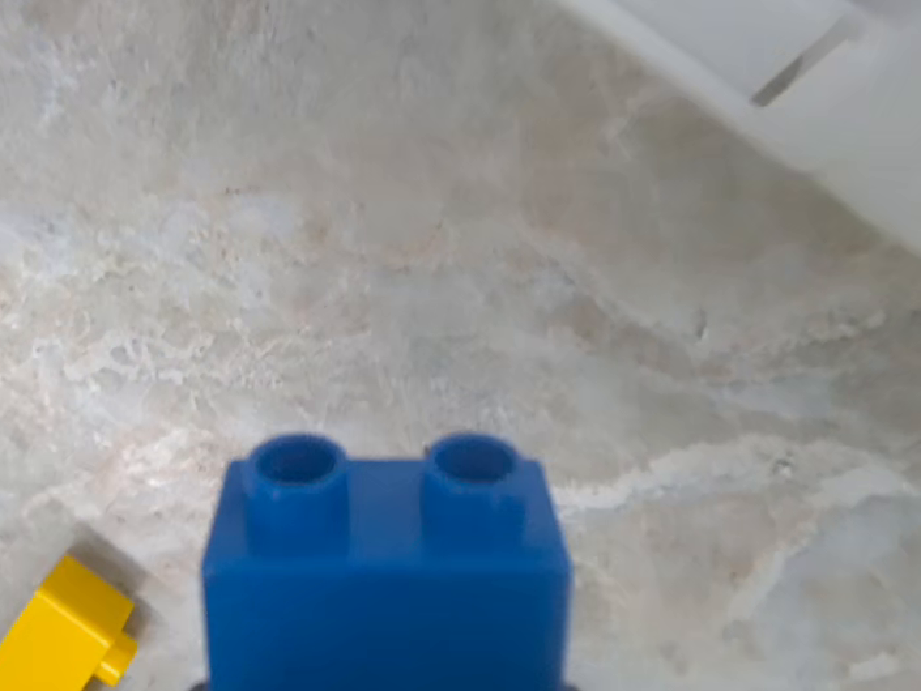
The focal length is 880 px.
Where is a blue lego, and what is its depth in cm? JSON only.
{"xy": [386, 578], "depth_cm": 7.3}
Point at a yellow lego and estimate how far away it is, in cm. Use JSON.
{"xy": [72, 643], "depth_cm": 18.1}
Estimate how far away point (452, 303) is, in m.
0.186
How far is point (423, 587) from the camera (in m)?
0.073
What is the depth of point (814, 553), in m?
0.190
